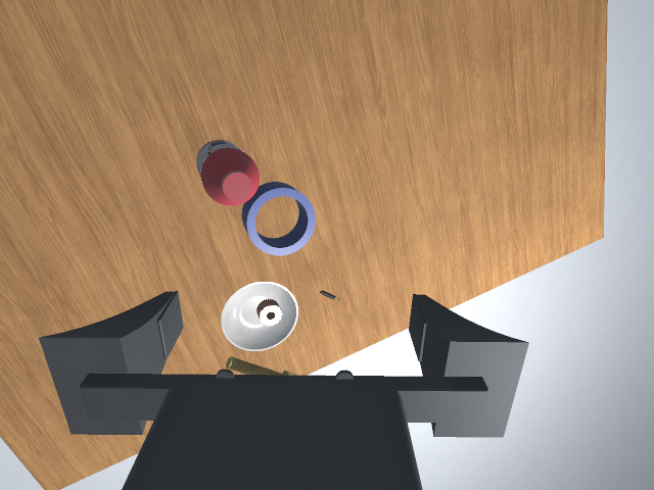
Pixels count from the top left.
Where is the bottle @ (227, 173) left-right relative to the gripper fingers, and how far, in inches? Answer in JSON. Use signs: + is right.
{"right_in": -3.5}

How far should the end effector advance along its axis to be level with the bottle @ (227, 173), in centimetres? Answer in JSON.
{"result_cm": 27.5}

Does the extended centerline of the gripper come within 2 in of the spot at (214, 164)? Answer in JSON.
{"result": false}

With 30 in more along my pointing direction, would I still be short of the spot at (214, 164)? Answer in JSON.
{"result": false}

